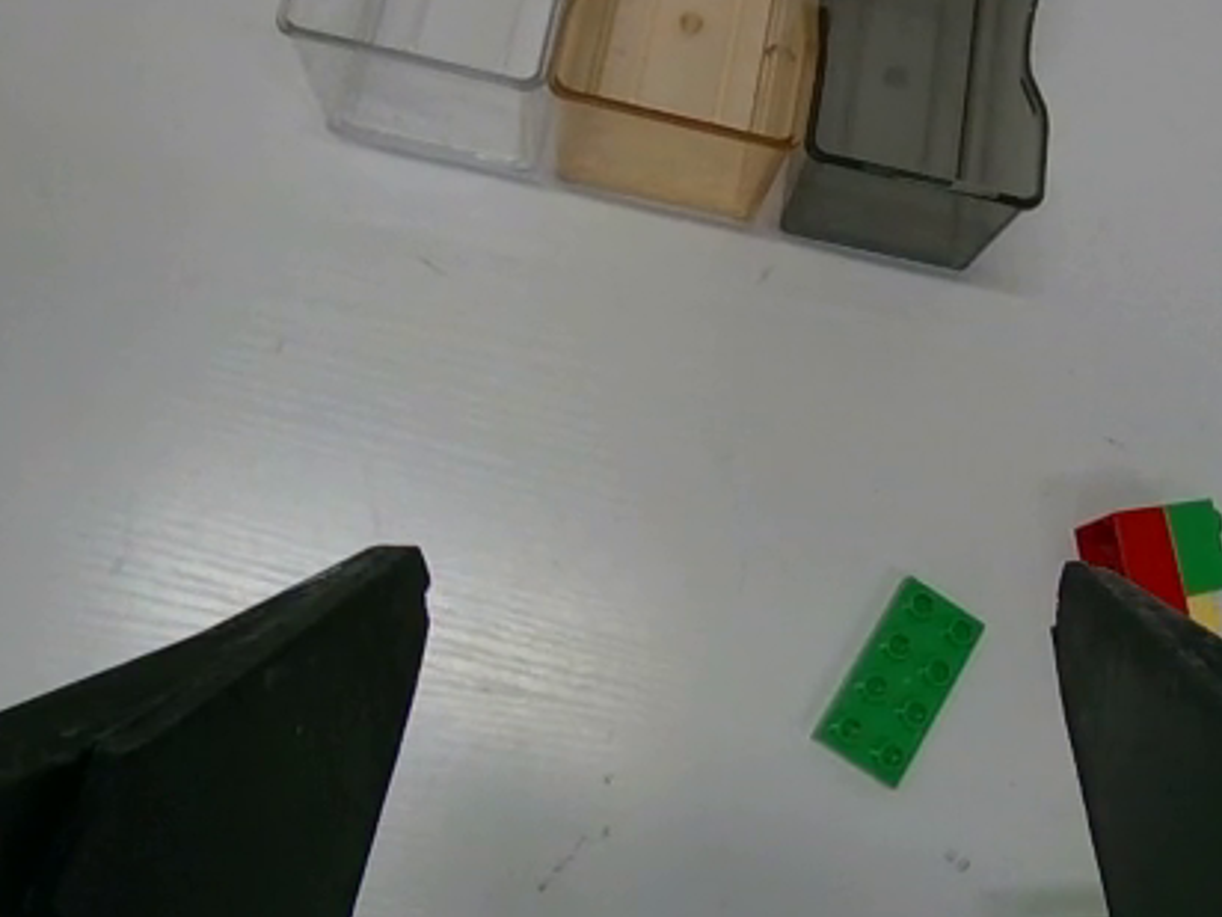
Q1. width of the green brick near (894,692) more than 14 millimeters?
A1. Yes

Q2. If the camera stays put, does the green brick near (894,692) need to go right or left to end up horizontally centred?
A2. Left

